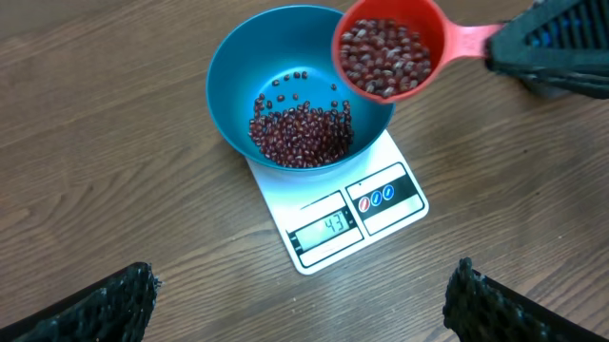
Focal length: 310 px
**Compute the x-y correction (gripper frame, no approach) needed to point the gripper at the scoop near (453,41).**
80 mm right and 63 mm up

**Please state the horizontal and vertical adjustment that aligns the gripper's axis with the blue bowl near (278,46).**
29 mm left and 48 mm up

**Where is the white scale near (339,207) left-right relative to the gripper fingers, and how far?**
35 mm right

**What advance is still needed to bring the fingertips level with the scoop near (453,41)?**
108 mm

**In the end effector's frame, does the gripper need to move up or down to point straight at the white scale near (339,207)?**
down

